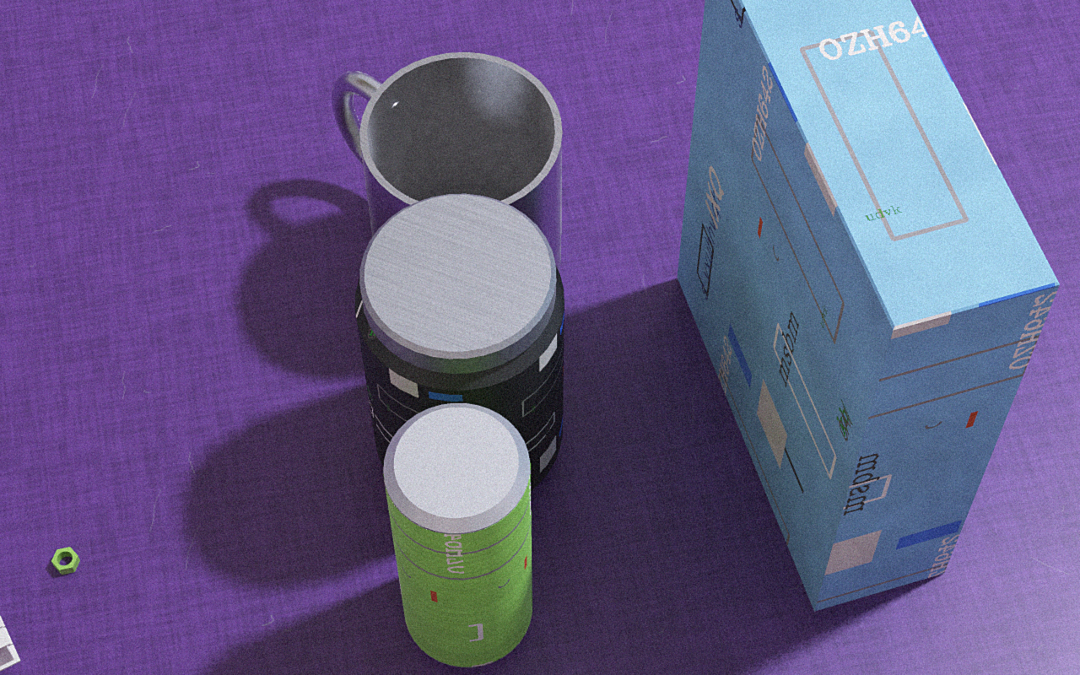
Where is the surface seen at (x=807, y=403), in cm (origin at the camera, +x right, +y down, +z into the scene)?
(10.2, 2.5, 77.1)

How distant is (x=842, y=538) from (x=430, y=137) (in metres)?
0.270

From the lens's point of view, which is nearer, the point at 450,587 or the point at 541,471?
the point at 450,587

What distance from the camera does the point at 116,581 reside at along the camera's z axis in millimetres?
851

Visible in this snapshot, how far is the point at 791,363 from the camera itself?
0.778 metres

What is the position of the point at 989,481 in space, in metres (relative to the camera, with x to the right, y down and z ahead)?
(0.194, 0.062, 0.874)

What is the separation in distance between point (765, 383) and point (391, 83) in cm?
20.5

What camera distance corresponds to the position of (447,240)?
782mm

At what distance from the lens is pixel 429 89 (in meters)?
0.886

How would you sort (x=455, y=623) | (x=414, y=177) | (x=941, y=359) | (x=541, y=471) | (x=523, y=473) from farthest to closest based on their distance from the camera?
(x=414, y=177) → (x=541, y=471) → (x=455, y=623) → (x=523, y=473) → (x=941, y=359)

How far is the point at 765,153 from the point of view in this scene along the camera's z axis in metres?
0.738

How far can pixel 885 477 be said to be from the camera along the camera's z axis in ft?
2.453

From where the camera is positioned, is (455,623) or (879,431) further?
(455,623)

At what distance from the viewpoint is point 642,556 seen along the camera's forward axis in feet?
2.810

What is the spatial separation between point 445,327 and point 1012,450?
0.275 m

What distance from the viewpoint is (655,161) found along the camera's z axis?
3.159ft

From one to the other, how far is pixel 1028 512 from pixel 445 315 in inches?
10.92
